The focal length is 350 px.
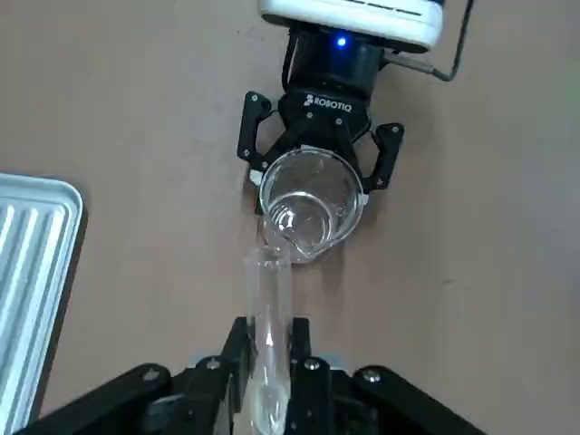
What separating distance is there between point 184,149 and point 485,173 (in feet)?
1.102

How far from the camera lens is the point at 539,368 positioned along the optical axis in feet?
1.156

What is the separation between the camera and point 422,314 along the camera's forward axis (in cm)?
34.9

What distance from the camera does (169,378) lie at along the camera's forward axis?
4.33 inches

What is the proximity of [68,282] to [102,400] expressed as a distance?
0.262 meters

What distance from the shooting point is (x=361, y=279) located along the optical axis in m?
0.349

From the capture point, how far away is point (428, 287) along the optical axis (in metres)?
0.357

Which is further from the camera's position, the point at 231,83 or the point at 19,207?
the point at 231,83

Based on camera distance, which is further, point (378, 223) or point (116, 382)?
point (378, 223)

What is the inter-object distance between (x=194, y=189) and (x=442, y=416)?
0.305m

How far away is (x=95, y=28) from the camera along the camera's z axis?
0.377 meters

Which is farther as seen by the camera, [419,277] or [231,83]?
[231,83]

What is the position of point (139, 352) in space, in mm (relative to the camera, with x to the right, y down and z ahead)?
(-132, 112, 303)

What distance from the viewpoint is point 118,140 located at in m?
0.349

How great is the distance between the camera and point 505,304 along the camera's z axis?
1.196 ft

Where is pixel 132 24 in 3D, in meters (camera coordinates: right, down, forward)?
(-0.176, -0.219, 0.385)

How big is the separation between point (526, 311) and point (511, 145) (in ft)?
0.637
